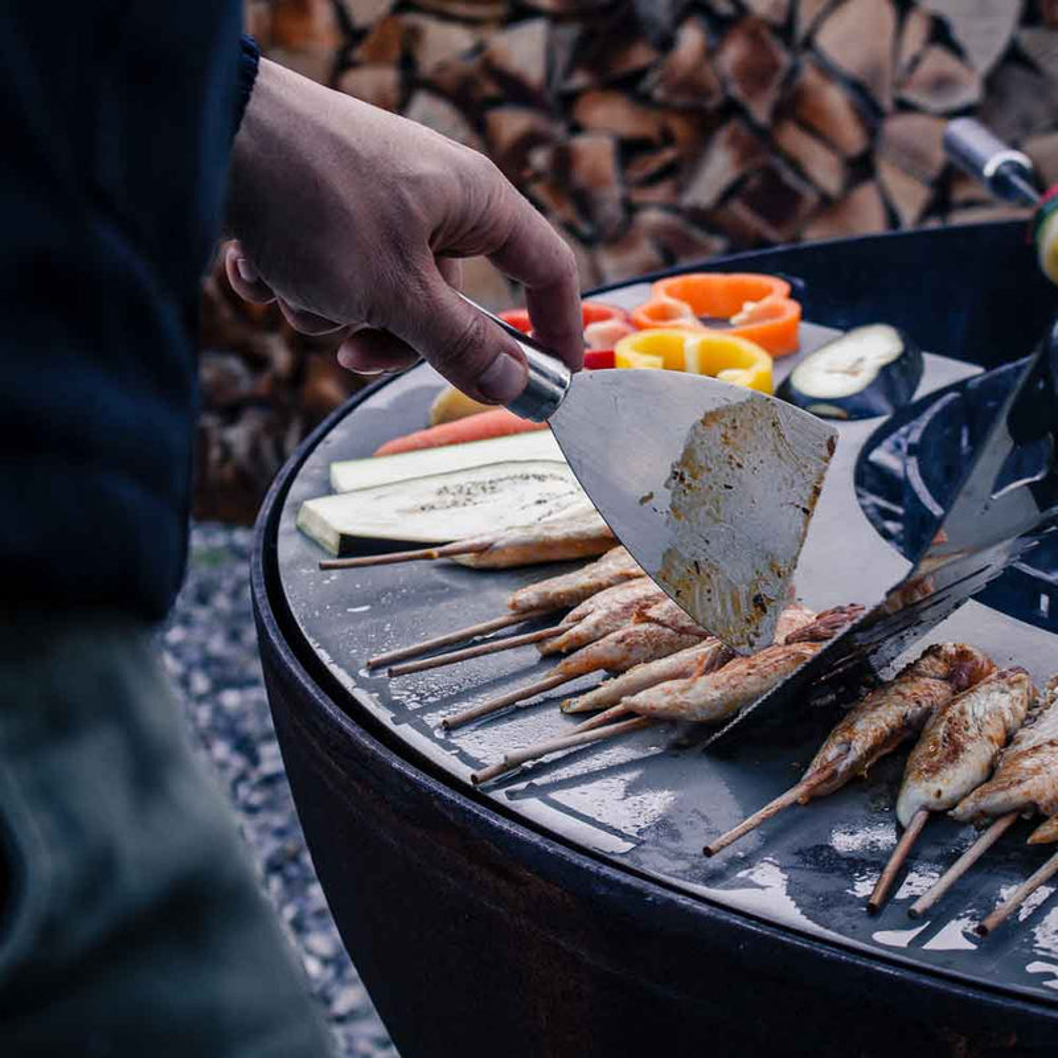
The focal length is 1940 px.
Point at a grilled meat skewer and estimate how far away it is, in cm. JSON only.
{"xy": [876, 728], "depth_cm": 75.9}
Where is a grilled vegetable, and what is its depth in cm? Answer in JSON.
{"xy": [443, 505], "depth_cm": 97.5}
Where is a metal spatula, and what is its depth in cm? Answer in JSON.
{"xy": [689, 480], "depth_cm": 82.2}
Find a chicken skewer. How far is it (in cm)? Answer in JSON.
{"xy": [619, 710], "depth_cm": 79.2}
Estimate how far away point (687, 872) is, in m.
0.72
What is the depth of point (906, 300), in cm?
132.8
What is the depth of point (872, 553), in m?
0.93
